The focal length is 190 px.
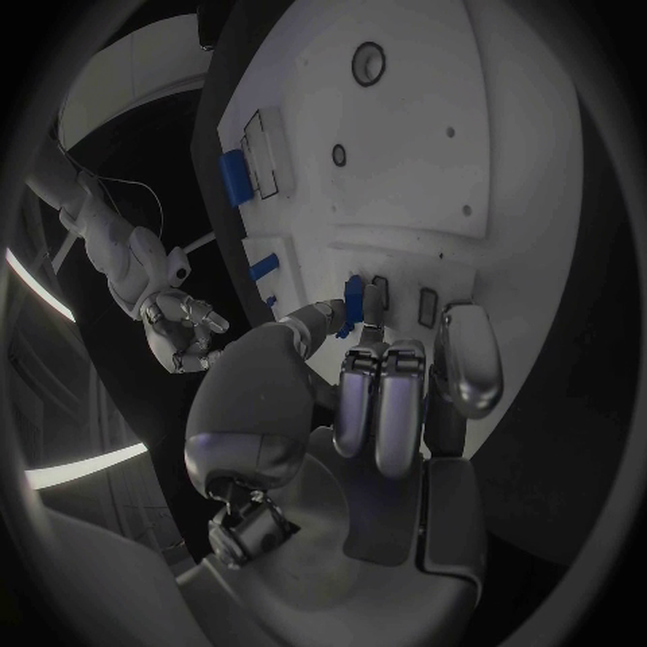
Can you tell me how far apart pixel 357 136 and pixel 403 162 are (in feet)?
0.108

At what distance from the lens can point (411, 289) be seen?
11.3 centimetres

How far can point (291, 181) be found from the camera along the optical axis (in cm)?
15.5

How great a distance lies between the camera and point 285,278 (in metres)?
0.237

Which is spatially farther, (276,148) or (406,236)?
(276,148)

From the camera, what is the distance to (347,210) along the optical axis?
0.123 m

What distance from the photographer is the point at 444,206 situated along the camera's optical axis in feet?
0.244

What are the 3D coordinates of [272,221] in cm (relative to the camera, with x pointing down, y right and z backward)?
(-10.7, -6.9, -22.0)

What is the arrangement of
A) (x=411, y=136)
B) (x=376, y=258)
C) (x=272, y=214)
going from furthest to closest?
(x=272, y=214), (x=376, y=258), (x=411, y=136)

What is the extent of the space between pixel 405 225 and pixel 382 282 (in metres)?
0.039

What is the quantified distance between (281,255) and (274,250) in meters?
0.016

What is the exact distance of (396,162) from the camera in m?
0.081

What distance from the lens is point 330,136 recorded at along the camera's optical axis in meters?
0.101

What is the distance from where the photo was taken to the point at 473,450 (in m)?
0.129

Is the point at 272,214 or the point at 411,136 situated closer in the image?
the point at 411,136

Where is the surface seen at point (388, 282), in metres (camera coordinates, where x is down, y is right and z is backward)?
(-0.024, 0.045, -0.125)

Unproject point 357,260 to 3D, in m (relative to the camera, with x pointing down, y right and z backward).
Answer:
(-0.040, 0.025, -0.138)

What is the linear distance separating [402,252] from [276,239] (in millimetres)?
151

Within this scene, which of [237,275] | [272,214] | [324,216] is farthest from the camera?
[237,275]

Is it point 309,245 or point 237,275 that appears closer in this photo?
point 309,245

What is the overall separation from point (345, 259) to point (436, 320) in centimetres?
7.9

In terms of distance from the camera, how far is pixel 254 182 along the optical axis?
184 mm
